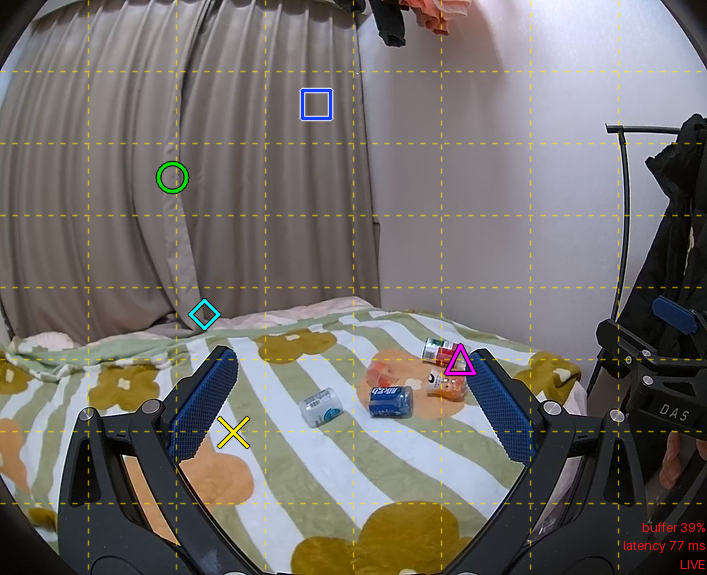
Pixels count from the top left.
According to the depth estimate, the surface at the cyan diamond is 102.6cm from the camera.
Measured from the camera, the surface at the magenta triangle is 62.1cm away.
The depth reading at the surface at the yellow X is 42.5cm.
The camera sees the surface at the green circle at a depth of 76.2cm.
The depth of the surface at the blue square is 113.0cm.
